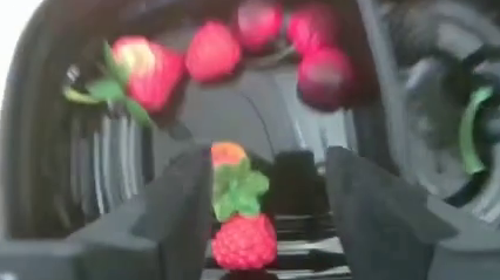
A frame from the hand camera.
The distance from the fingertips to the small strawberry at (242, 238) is 5.6 centimetres.
